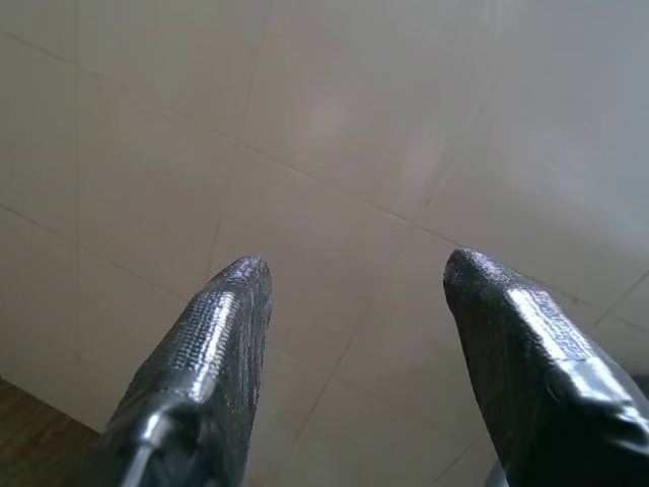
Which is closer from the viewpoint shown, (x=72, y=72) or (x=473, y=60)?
(x=473, y=60)

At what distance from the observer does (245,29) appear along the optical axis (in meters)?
0.35

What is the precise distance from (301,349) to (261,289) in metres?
0.43

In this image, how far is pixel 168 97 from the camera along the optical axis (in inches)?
15.90

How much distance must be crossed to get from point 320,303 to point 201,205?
0.563ft

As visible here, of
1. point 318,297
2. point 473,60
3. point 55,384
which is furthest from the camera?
point 55,384

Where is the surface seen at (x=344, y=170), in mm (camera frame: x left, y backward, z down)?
(-19, -381, -63)

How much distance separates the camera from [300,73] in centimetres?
35.3

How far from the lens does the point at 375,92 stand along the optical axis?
1.117 ft

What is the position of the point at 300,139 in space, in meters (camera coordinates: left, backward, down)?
(0.021, -0.381, -0.092)

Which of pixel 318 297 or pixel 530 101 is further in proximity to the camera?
pixel 318 297

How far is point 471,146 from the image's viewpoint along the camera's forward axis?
13.24 inches

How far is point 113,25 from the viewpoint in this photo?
1.279 ft

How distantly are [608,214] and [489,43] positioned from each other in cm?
16.6

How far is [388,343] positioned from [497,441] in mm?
390

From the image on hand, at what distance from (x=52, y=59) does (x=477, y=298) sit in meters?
0.51

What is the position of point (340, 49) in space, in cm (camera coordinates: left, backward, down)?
(-1.4, -33.4, -15.5)

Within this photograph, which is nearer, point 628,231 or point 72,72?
point 628,231

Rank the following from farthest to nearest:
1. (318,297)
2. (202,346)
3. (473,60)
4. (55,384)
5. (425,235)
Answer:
(55,384), (318,297), (425,235), (473,60), (202,346)

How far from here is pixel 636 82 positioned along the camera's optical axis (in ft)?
0.93

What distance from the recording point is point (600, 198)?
323mm

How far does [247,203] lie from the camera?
1.411ft

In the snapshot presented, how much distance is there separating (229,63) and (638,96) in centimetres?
32.3
